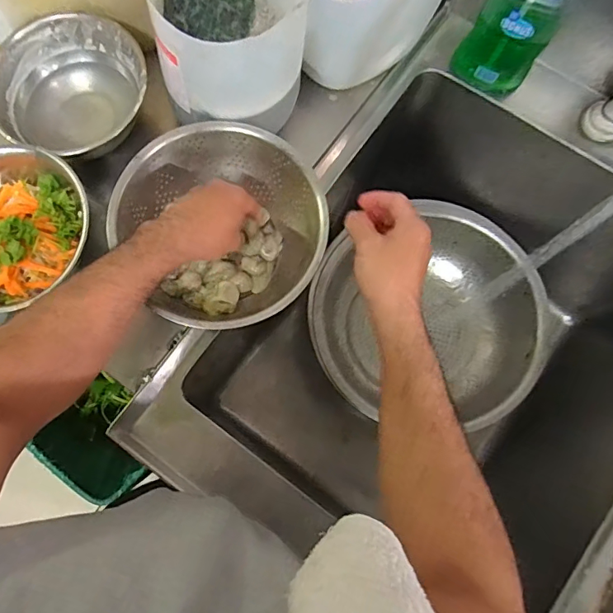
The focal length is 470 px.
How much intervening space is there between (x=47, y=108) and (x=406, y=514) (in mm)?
566

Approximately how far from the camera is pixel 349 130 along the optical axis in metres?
0.60

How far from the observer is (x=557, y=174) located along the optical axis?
0.68m

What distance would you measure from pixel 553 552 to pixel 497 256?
424 millimetres

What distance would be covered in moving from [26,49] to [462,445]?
58.8 cm

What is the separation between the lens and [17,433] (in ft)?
0.98

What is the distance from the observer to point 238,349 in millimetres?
769

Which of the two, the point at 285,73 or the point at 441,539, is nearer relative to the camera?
the point at 441,539

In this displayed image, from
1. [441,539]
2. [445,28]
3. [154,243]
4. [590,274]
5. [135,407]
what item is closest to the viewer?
[441,539]

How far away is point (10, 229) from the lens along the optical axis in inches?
16.61

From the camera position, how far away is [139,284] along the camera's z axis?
367 millimetres

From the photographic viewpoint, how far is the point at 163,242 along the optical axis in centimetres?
38.2

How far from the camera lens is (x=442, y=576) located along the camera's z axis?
31.3cm

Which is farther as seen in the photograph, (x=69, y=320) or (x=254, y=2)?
(x=254, y=2)

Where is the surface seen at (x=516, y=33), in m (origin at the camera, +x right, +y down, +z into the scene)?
(0.213, -0.283, 0.547)

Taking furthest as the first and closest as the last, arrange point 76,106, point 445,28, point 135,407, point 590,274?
point 590,274
point 445,28
point 76,106
point 135,407

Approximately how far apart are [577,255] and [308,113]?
51.3cm

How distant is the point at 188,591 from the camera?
230mm

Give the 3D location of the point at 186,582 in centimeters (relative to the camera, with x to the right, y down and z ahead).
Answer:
(-6.7, 15.2, 24.0)

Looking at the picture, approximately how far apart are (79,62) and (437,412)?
518 millimetres

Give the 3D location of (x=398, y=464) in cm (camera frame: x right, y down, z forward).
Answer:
(6.7, 12.0, 35.8)

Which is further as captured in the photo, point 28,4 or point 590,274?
point 590,274
